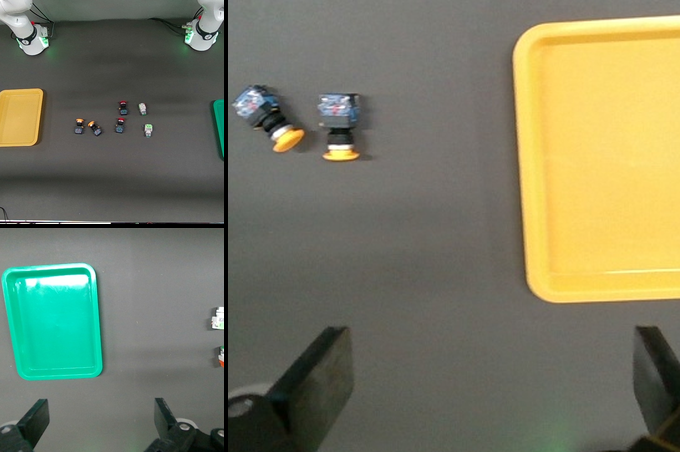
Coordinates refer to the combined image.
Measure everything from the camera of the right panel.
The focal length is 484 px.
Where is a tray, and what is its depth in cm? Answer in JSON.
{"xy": [635, 156], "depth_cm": 57.7}
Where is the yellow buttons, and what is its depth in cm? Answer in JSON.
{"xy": [269, 117], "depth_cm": 56.5}
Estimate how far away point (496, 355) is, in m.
0.657
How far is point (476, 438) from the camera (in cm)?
69.2
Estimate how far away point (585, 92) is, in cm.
56.1
